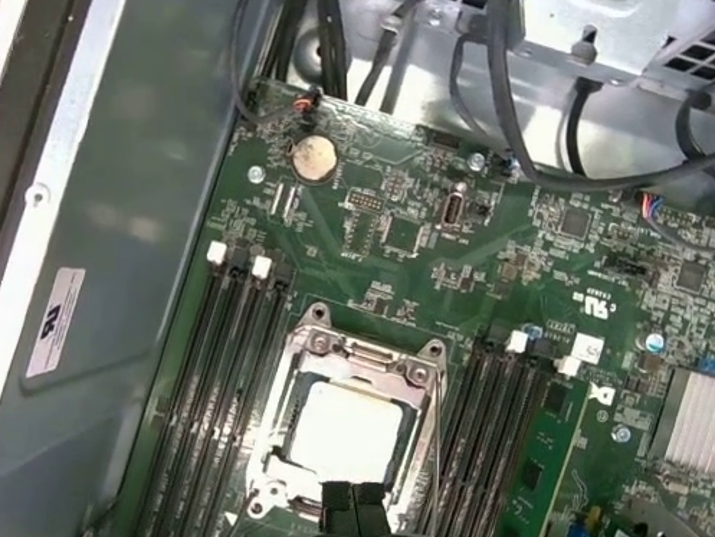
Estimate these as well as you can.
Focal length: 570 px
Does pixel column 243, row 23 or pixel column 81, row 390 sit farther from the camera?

pixel column 243, row 23

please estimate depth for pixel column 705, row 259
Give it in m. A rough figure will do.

around 0.27 m

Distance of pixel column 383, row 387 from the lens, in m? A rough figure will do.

around 0.25 m

